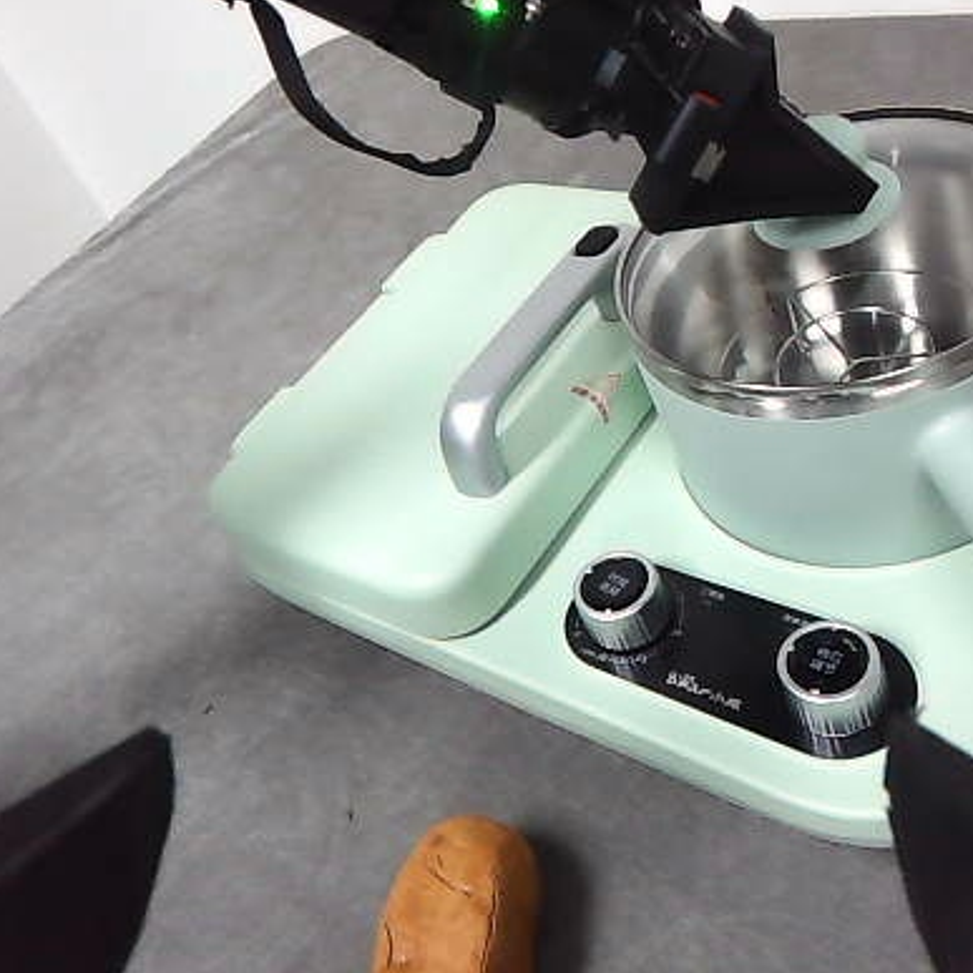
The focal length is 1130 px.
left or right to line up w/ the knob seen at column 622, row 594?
right

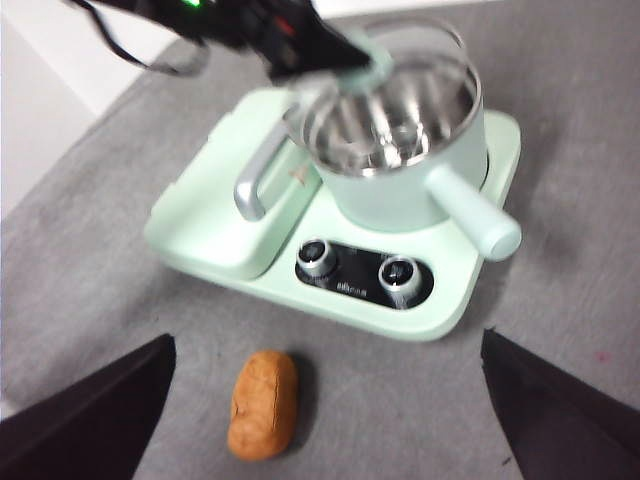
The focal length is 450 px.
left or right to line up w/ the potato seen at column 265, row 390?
left

